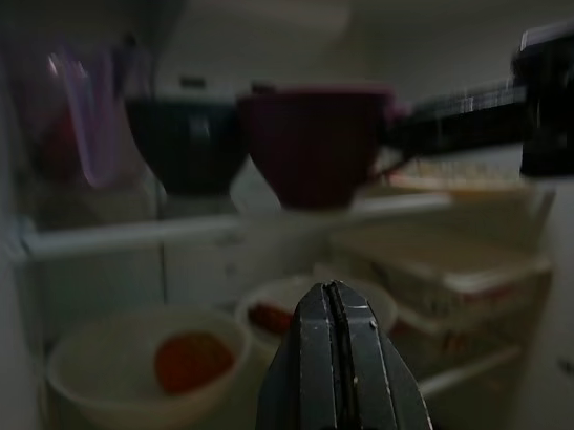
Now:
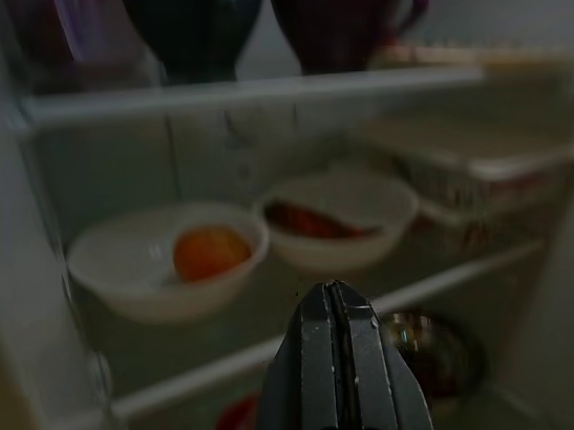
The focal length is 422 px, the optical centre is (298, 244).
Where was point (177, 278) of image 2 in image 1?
[157, 387]
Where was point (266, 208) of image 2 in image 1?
[249, 312]
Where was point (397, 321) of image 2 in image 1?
hidden
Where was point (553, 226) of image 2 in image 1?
[528, 333]
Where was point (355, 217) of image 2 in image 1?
hidden
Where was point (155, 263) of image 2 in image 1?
[136, 369]
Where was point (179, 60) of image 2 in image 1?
[175, 184]
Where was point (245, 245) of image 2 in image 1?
[226, 353]
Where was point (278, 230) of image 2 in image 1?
[261, 335]
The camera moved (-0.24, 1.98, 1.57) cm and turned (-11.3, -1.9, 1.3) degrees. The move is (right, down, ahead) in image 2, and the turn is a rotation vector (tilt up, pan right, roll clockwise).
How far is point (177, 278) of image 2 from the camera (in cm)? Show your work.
Match in image 1: (157, 387)
Lens distortion: small
Corrected for the turn = (157, 387) rotated by (11.3, 1.9, -1.3) degrees = (181, 301)
Shift in y = 301 - 278 = 23 px
Pixels from centre = 301 - 244 = 57 px
Depth = (focal length · move down - pixels from centre · move ahead) / shift = (422 · 1.98 - 57 · 1.57) / 23 = (835.56 - 89.49) / 23 = 746.07 / 23 = 32.4 cm
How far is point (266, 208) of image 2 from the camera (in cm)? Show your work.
Match in image 1: (249, 312)
Lens distortion: small
Corrected for the turn = (249, 312) rotated by (11.3, 1.9, -1.3) degrees = (264, 229)
Shift in y = 229 - 208 = 21 px
Pixels from centre = 229 - 244 = -15 px
Depth = (focal length · move down - pixels from centre · move ahead) / shift = (422 · 1.98 - (-15) · 1.57) / 21 = (835.56 - (-23.55)) / 21 = 859.11 / 21 = 40.9 cm
